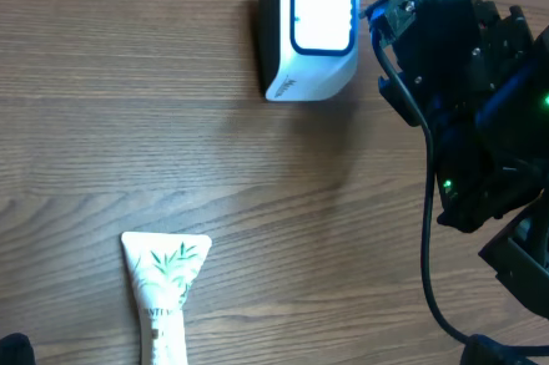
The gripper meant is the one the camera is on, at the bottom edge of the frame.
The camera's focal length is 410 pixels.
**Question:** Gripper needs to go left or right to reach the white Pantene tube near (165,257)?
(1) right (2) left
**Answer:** 2

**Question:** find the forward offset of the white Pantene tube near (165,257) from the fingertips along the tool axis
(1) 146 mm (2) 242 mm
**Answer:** 2

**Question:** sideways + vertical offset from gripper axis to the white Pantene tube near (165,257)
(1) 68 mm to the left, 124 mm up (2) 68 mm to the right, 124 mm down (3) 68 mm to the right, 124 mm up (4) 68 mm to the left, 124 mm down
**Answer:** 4

